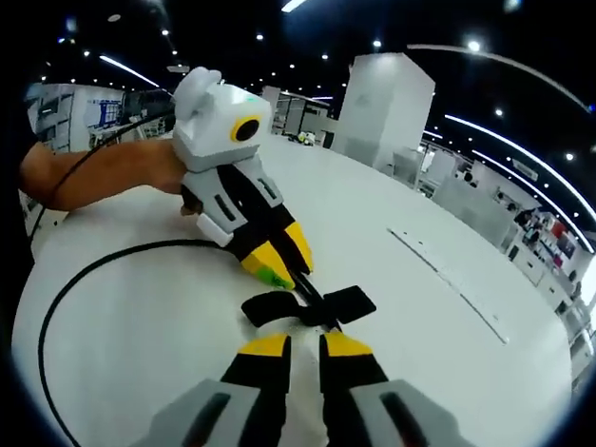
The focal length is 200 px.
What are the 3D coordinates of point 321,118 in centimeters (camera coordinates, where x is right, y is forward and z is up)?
(70.7, 549.7, 324.4)

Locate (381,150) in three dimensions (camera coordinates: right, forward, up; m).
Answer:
(1.128, 2.422, 1.007)

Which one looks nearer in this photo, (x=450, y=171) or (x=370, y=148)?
(x=450, y=171)

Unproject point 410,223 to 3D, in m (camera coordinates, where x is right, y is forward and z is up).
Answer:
(0.250, 0.396, 0.004)

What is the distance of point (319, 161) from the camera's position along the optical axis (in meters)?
0.79

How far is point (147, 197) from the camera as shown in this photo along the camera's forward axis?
262 mm

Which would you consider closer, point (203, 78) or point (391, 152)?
point (203, 78)

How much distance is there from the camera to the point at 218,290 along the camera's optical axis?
15.1cm

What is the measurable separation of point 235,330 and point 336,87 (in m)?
6.05

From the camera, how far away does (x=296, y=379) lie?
0.10 m

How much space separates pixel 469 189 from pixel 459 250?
610mm

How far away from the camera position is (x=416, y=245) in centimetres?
30.2

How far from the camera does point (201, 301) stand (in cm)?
13.6

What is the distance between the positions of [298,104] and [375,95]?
4343 mm

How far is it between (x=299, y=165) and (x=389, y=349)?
58.4 cm

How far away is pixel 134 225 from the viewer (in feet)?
0.63

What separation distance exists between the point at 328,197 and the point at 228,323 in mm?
332

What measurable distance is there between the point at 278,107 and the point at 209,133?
7.06m

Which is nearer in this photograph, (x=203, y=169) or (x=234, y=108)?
(x=234, y=108)

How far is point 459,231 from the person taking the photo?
0.47 m

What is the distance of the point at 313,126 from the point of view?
5757 mm

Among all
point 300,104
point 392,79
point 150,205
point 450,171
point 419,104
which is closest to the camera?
point 150,205

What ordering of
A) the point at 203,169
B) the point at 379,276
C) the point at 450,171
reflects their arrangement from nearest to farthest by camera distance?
the point at 203,169 < the point at 379,276 < the point at 450,171
